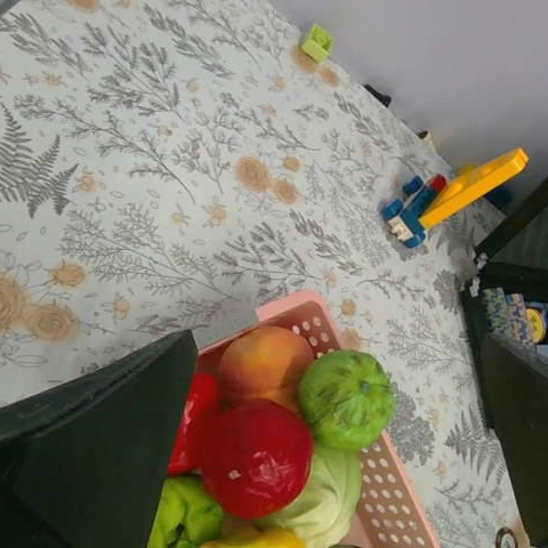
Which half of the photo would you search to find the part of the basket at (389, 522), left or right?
right
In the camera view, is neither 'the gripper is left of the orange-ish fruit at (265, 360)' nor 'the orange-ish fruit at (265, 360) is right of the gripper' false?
no
